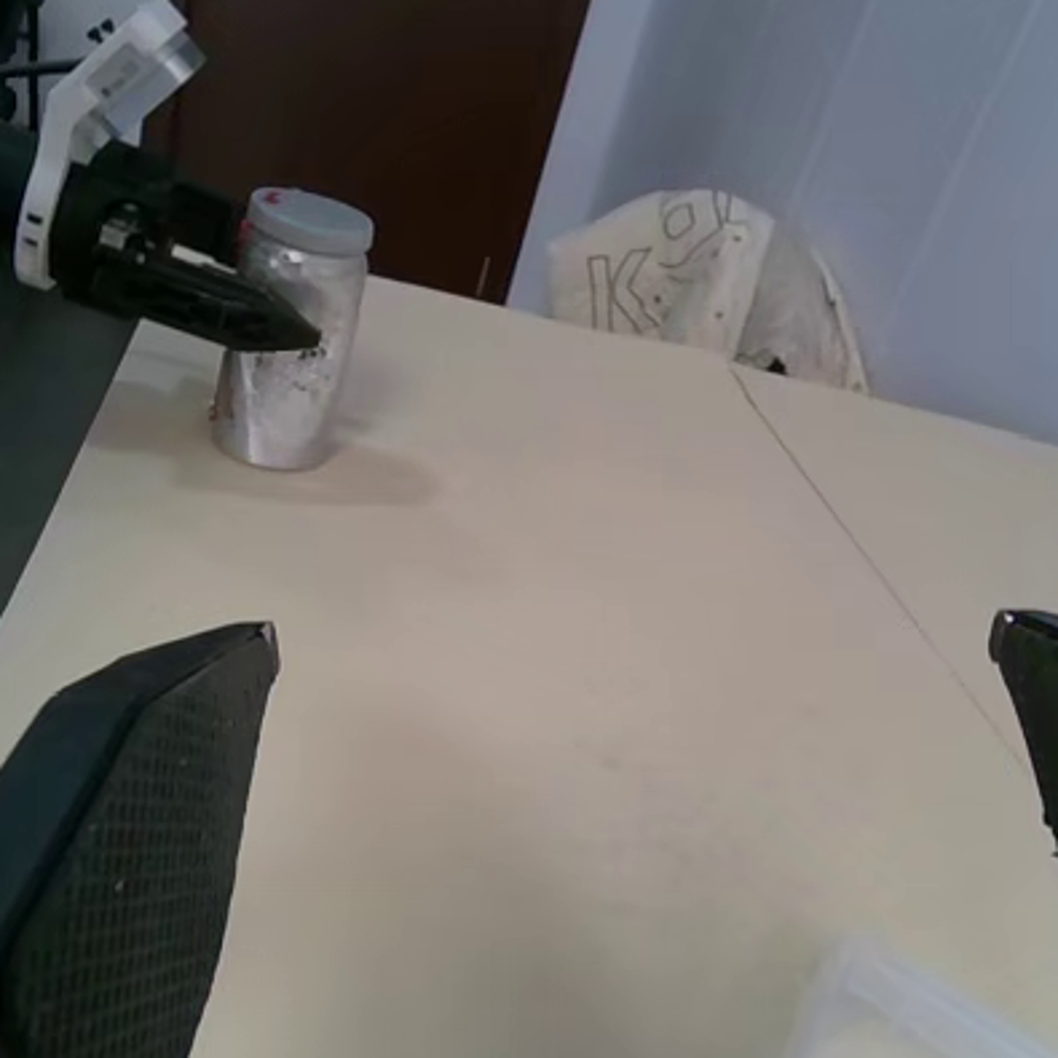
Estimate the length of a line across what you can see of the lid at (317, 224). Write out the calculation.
Physical span ≈ 4.7 cm
Edges: (249, 204), (370, 240)
Span in pixels = √((370 - 249)² + (240 - 204)²) = 126 px
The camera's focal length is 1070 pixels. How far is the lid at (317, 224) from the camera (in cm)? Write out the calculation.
Depth = focal length × physical span / span in pixels = 1070 × 4.7 / 126 = 39.9 cm
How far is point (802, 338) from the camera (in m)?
1.296
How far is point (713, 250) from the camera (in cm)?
141.9
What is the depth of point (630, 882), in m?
0.311
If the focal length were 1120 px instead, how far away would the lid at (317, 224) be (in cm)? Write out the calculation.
Depth = focal length × physical span / span in pixels = 1120 × 4.7 / 126 = 41.8 cm
